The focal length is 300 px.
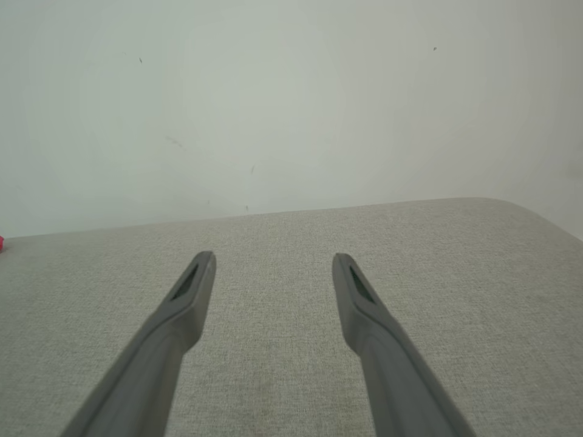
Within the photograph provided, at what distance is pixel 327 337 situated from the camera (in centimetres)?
23.0

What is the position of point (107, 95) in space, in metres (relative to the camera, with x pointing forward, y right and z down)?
(0.590, -0.381, -0.255)

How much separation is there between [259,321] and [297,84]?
49.0cm

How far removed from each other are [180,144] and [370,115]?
0.41 metres

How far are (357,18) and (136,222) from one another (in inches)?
26.03

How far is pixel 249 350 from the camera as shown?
8.73 inches

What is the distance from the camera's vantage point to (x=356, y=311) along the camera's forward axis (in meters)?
0.08

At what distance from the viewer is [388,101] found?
1.976ft

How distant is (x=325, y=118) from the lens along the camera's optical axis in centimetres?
61.8

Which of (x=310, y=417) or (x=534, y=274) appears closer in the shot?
(x=310, y=417)

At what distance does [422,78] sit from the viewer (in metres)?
0.58

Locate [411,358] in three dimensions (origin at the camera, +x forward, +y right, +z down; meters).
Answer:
(0.069, 0.027, 0.032)

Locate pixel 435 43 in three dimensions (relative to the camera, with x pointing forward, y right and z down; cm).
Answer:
(55.4, 26.7, -32.5)

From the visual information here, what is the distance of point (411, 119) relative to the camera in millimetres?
619

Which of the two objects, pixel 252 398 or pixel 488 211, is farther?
pixel 488 211

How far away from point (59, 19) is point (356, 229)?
0.67 metres

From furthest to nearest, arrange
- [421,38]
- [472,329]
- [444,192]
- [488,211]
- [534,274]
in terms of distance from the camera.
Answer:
[444,192]
[421,38]
[488,211]
[534,274]
[472,329]

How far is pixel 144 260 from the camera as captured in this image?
0.35 meters

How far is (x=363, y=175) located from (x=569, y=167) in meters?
0.46

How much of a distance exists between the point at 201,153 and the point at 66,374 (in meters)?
0.51

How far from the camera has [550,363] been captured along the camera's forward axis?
20.8cm

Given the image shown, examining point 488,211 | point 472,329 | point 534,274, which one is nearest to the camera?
point 472,329

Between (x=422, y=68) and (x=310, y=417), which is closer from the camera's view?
(x=310, y=417)
